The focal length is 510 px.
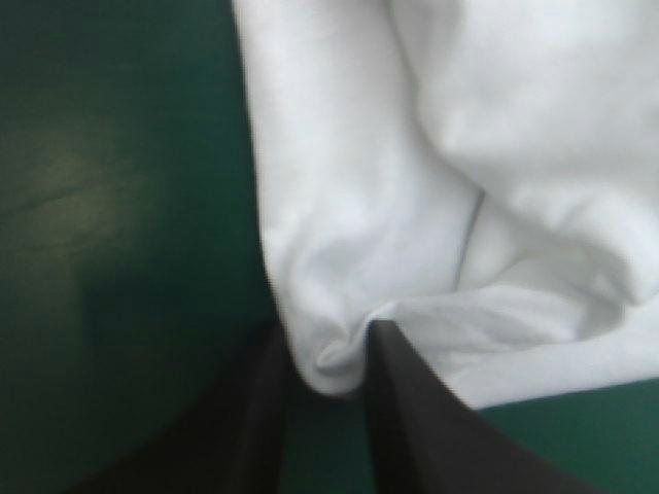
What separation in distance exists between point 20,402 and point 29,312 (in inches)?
0.86

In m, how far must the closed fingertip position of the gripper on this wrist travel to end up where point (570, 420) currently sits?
0.06

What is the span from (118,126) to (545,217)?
0.08 metres

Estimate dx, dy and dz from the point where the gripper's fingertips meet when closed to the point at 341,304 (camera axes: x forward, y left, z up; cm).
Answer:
(-1.4, -0.2, 1.4)

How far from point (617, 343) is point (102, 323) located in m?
0.11

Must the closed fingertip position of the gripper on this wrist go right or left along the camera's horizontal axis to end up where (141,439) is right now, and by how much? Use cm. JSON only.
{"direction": "left", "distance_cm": 4.3}

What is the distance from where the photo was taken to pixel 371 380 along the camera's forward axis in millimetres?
108

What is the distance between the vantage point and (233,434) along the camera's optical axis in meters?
0.07

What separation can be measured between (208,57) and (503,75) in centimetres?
5.3

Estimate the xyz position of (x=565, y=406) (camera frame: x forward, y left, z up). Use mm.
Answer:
(121, -56, -43)

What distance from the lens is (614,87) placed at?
0.10m

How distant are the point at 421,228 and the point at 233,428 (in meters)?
0.06

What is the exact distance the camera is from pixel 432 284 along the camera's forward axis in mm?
110

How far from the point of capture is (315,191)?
101 millimetres

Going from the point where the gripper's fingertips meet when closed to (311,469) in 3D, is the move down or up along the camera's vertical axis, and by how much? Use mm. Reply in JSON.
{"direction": "down", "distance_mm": 27}

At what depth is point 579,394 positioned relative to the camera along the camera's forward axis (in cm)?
12.0

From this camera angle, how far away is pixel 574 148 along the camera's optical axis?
9.7 cm

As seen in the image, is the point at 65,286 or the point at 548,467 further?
the point at 65,286

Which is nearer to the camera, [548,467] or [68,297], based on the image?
[548,467]

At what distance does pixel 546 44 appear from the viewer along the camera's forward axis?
93 mm

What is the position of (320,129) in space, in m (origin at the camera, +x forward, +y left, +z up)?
(0.100, 0.001, 0.018)

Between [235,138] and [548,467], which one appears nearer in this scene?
[548,467]

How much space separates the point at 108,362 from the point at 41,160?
4.4cm

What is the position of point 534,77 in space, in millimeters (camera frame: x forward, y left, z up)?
(94, -38, 26)

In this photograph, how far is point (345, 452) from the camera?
0.395ft
